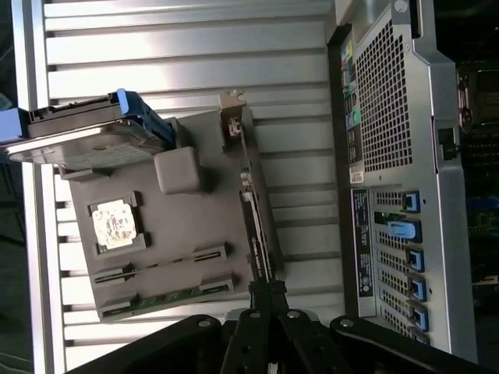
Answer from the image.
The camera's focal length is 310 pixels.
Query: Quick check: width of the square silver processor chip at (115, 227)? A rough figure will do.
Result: The square silver processor chip at (115, 227): about 2 inches.
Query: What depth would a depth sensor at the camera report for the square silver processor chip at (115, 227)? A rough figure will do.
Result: Approximately 13 inches.
